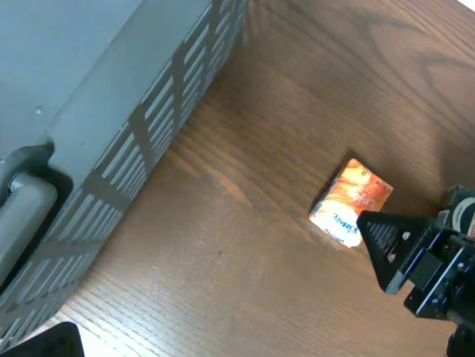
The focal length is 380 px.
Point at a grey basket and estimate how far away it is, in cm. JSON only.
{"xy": [91, 87], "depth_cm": 17.3}
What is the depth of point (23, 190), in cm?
14.9
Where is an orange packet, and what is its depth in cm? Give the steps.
Location: (359, 191)
Endpoints: (330, 234), (373, 174)
Apparent size = sqrt((373 - 330)**2 + (234 - 174)**2) = 74 px
Physical size ~ 7.5 cm
Distance from the camera = focal length * physical size / apparent size = 380 * 7.5 / 74 = 38.5 cm
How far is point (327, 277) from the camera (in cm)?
38.9
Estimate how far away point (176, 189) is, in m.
0.375
